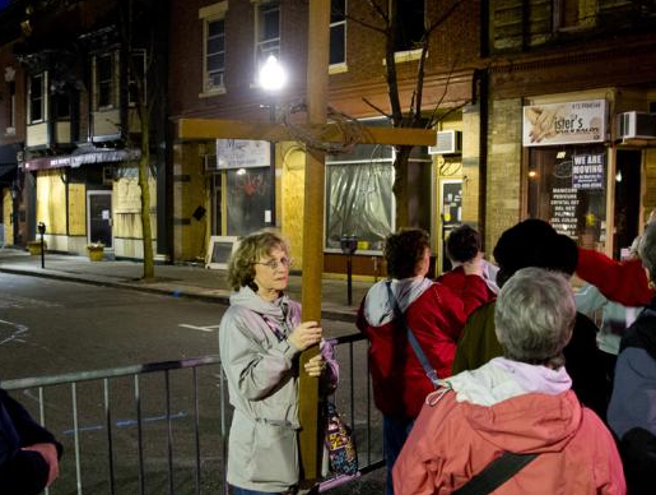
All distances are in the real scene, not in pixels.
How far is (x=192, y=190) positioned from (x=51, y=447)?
22018 mm

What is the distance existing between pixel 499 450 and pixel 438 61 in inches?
619

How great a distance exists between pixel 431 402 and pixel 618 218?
523 inches

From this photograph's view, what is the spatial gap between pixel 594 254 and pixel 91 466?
4.23 metres

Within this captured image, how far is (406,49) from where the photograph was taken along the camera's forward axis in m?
17.8

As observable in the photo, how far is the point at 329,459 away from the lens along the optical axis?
11.4 ft

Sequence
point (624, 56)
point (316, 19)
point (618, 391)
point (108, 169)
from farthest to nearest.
1. point (108, 169)
2. point (624, 56)
3. point (316, 19)
4. point (618, 391)

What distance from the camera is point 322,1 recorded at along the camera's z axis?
10.4ft

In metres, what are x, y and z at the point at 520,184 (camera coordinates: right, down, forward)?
(3.95, -1.29, 15.37)

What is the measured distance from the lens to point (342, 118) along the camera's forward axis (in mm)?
3239

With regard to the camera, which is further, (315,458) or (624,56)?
(624,56)

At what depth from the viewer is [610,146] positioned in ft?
46.1

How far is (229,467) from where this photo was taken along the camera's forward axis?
333 centimetres

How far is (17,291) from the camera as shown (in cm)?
1883

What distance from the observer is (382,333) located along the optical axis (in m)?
4.30

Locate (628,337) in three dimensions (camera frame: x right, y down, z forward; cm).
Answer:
(106, 32, 260)

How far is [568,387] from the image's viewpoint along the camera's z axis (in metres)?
2.11

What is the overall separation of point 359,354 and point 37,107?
2545 centimetres

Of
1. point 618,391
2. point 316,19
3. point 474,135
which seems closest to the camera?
point 618,391

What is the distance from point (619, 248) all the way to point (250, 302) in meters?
12.6

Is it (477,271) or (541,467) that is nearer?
(541,467)

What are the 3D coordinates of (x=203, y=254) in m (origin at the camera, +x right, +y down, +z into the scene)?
(-3.99, 0.23, 24.57)
